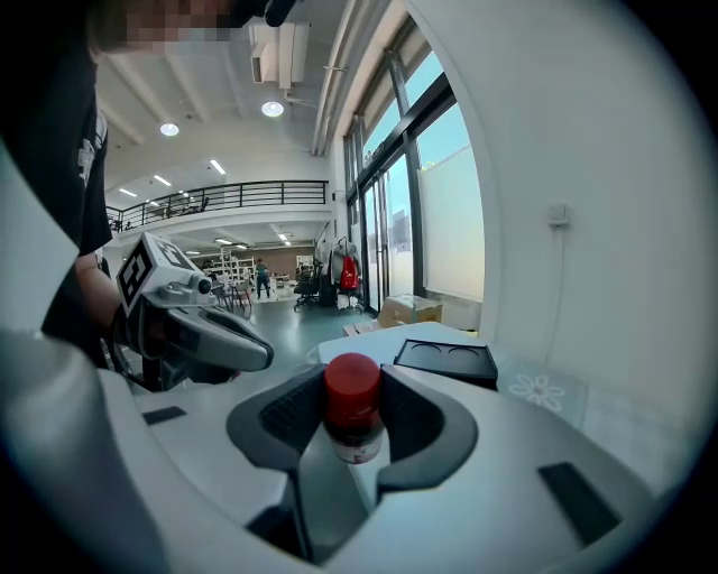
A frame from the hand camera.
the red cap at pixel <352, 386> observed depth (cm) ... 8.6
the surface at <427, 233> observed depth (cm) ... 166.6
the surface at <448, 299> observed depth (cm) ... 172.7
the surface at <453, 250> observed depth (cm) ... 136.5
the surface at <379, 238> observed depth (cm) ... 261.5
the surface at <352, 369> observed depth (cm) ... 9.3
